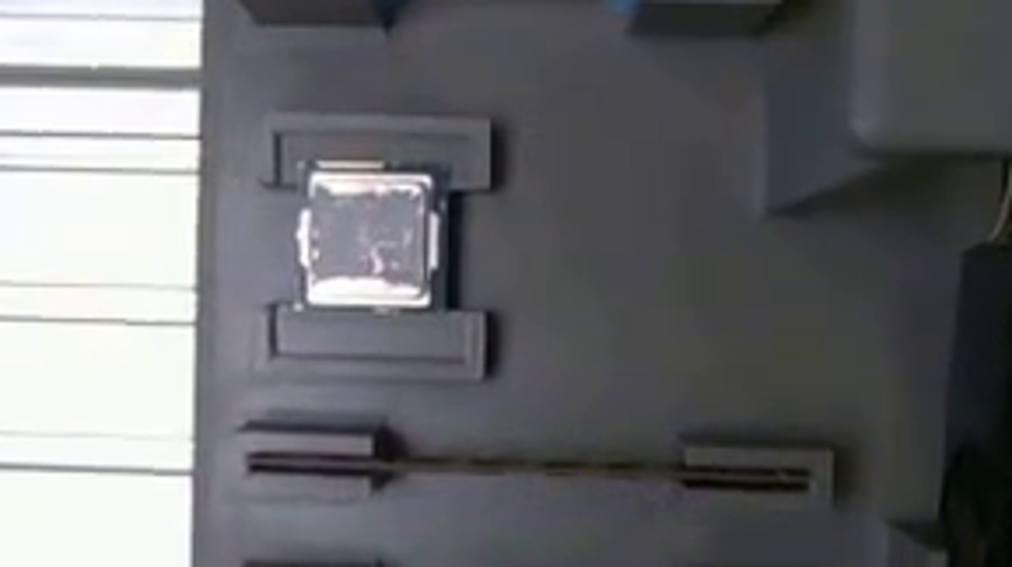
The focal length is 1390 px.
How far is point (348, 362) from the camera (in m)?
0.34
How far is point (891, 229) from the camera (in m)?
0.35
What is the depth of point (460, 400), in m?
0.35
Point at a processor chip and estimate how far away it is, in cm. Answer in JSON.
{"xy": [369, 232], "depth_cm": 33.9}
